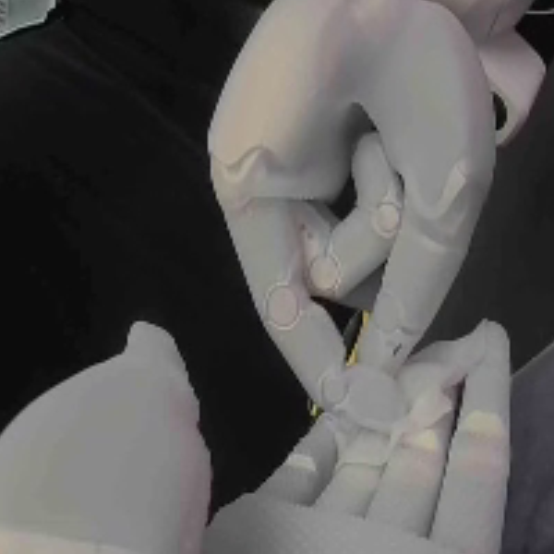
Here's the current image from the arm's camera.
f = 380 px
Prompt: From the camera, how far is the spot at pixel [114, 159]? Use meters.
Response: 0.976 meters

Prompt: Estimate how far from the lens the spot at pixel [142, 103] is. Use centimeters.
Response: 112.3 centimeters

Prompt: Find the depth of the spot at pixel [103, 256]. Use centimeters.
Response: 83.0 centimeters

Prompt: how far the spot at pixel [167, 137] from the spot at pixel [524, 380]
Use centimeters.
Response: 106.1 centimeters

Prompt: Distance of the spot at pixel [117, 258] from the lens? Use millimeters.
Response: 842 millimeters

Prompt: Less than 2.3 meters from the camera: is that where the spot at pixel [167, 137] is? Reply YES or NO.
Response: YES

